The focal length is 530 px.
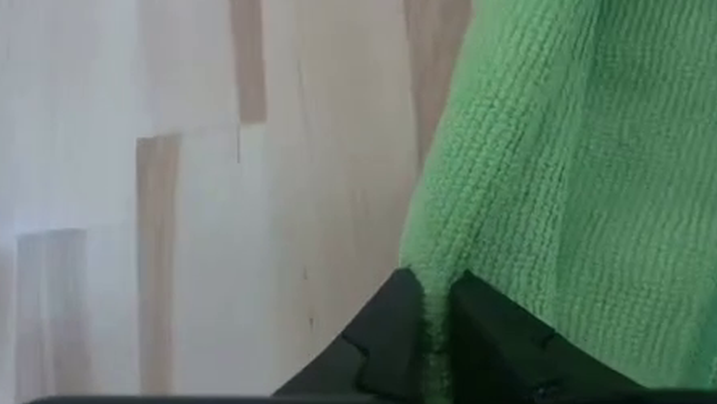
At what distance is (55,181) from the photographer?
168mm

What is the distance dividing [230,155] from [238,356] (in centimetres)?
5.7

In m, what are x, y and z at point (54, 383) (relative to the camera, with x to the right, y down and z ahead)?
(-0.092, 0.055, 0.160)

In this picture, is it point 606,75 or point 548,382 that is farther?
point 606,75

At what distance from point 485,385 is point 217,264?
9.6 cm

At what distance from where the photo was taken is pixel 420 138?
142 millimetres

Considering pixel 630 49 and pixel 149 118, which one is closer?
pixel 630 49

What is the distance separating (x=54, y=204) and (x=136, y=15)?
0.07 meters

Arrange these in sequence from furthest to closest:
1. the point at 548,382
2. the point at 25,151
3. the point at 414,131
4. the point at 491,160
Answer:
the point at 25,151
the point at 414,131
the point at 491,160
the point at 548,382

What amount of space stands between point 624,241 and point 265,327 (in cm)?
9.5

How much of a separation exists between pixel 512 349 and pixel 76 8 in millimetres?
176

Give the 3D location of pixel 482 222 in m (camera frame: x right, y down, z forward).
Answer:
(0.025, 0.004, 0.104)

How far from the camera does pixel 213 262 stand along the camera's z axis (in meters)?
0.15

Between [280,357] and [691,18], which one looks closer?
[691,18]

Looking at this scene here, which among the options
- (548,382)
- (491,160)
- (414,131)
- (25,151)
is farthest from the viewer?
(25,151)

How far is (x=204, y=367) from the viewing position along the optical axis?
5.86 inches

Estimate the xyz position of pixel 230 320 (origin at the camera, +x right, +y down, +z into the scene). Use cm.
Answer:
(-3.6, 3.4, 14.9)

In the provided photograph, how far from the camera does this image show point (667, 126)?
120 millimetres

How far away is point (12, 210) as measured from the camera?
17.1 centimetres

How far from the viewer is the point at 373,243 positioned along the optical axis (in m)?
0.14

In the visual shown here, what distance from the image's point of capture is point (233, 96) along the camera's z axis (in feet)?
0.52

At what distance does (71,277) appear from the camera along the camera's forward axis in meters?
0.16

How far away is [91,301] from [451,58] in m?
0.13
